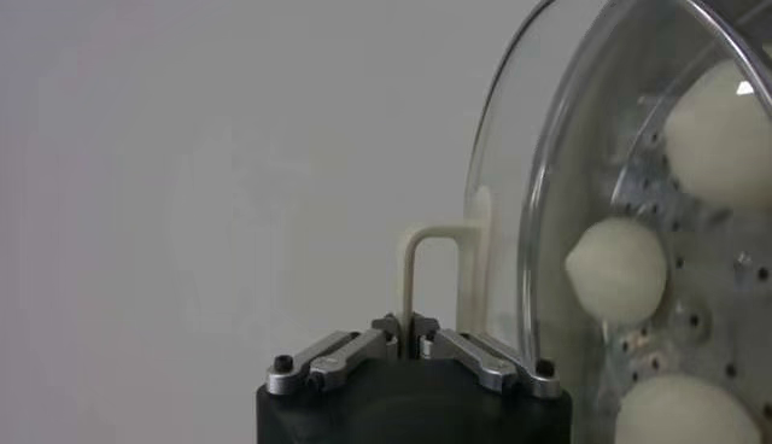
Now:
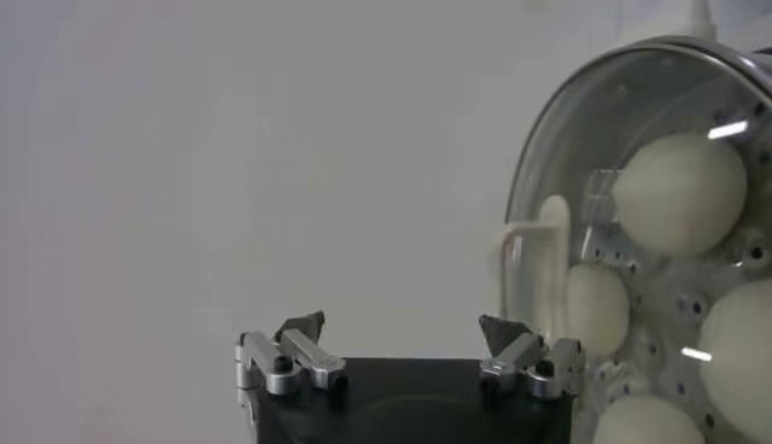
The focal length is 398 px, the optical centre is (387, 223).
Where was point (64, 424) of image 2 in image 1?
[52, 376]
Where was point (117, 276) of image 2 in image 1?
[91, 227]
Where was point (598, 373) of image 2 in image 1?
[620, 343]
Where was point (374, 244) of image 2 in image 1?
[370, 193]
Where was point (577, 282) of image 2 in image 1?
[601, 240]
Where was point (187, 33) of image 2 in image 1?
out of view
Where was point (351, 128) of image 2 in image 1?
[344, 59]
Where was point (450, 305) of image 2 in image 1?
[453, 260]
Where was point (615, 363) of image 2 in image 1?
[643, 334]
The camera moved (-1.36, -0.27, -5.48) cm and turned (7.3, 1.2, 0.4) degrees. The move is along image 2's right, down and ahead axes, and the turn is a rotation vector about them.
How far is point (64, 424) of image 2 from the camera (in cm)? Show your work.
Match in image 1: (52, 376)
Lens distortion: small
Without the rotation = (52, 376) rotated by (-7.3, -1.2, -0.4) degrees = (17, 444)
Parallax in x = 17 - 64 = -47 px
Pixels from centre = 17 - 387 = -370 px
Depth = (focal length * move right - pixels from centre * move ahead) / parallax = (398 * (-1.36) - (-370) * (-5.48)) / (-47) = (-541.28 - 2027.6) / (-47) = -2568.88 / (-47) = 54.7 cm
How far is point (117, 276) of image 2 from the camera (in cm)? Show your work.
Match in image 1: (91, 227)
Lens distortion: small
Without the rotation = (91, 227) rotated by (-7.3, -1.2, -0.4) degrees = (75, 281)
Parallax in x = 75 - 117 = -42 px
Pixels from centre = 75 - 387 = -312 px
Depth = (focal length * move right - pixels from centre * move ahead) / parallax = (398 * (-1.36) - (-312) * (-5.48)) / (-42) = (-541.28 - 1709.76) / (-42) = -2251.04 / (-42) = 53.6 cm
